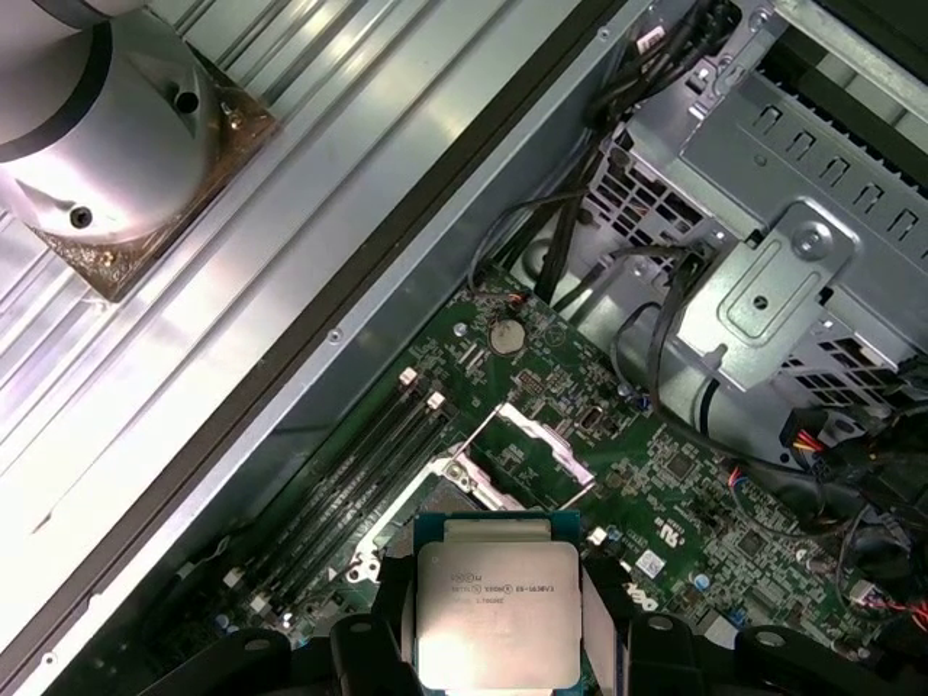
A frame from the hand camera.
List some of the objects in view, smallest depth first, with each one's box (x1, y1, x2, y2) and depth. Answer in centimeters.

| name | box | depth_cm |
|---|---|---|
| black cable bundle | [535, 0, 732, 303] | 23.0 |
| green motherboard | [149, 271, 871, 668] | 33.2 |

